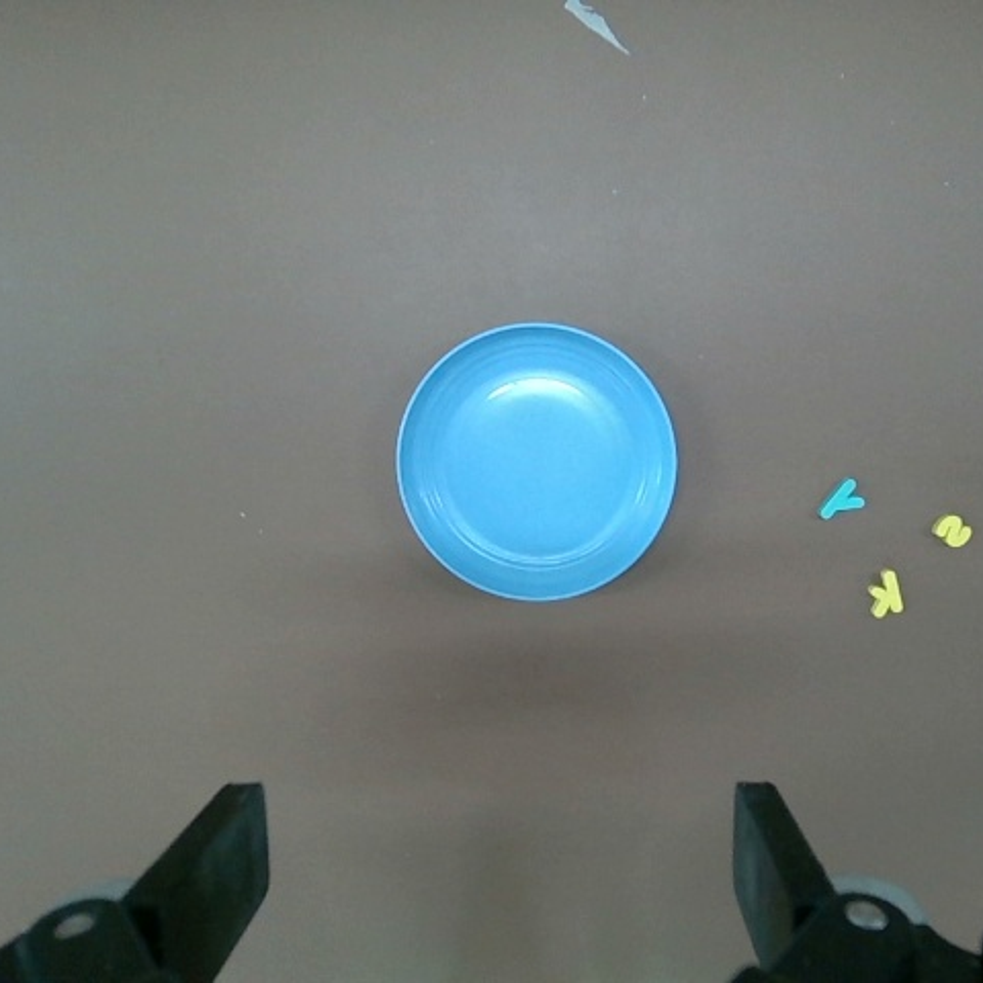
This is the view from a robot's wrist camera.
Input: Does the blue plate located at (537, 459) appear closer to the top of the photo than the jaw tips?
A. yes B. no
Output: A
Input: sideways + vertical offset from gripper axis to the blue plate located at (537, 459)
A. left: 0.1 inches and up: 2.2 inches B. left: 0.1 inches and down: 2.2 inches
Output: A
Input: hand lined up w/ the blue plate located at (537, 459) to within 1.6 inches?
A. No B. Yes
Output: A
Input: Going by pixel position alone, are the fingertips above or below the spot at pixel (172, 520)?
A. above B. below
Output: B
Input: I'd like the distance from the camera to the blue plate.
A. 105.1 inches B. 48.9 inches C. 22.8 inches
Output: C
